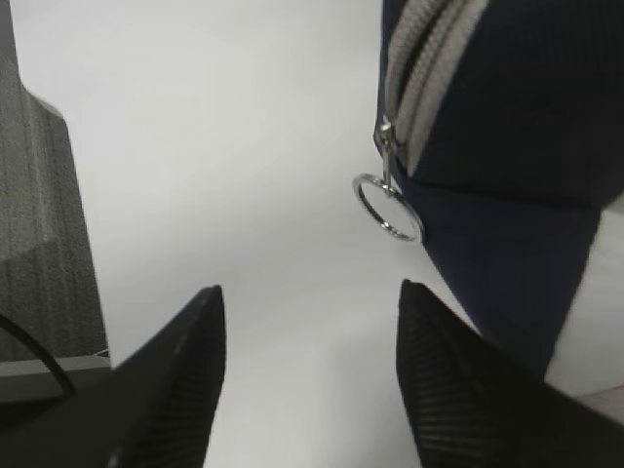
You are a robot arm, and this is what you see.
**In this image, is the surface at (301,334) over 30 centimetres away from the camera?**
No.

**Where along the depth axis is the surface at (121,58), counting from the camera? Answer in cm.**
~32.7 centimetres.

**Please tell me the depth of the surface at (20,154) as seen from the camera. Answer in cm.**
~127.5 centimetres.

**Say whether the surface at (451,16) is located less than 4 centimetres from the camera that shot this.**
No.

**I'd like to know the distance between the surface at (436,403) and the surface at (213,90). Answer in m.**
~0.252 metres.

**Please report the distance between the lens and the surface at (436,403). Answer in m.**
~0.091 metres.

